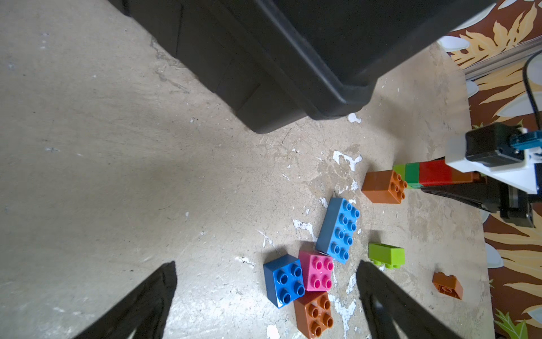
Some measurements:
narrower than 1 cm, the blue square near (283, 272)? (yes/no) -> no
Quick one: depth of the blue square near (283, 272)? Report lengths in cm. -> 17.5 cm
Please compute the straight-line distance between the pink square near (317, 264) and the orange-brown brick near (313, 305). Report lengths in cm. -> 3.6 cm
